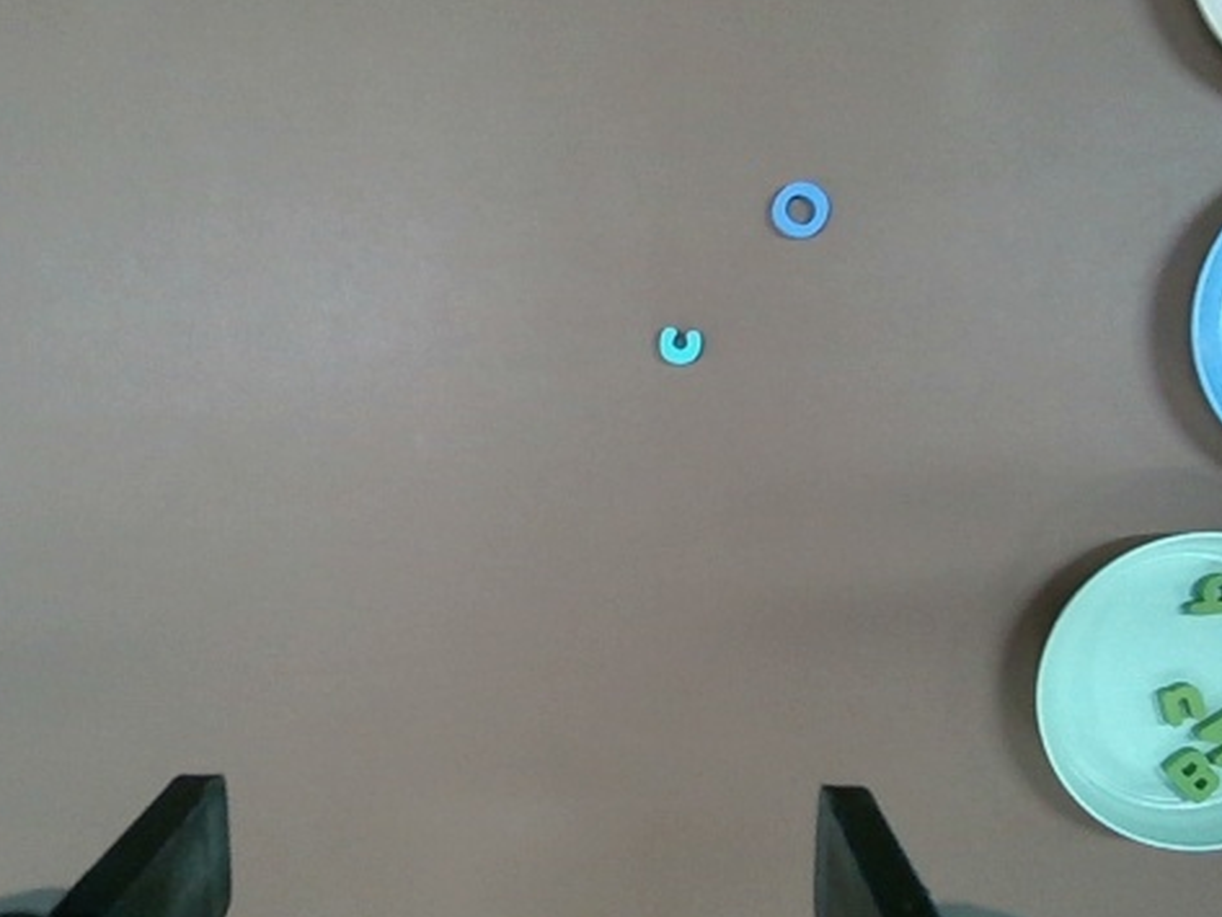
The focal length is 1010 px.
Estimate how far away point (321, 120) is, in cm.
61.7
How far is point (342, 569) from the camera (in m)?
0.64
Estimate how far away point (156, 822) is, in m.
0.13
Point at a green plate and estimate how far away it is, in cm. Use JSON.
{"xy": [1207, 665], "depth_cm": 61.7}
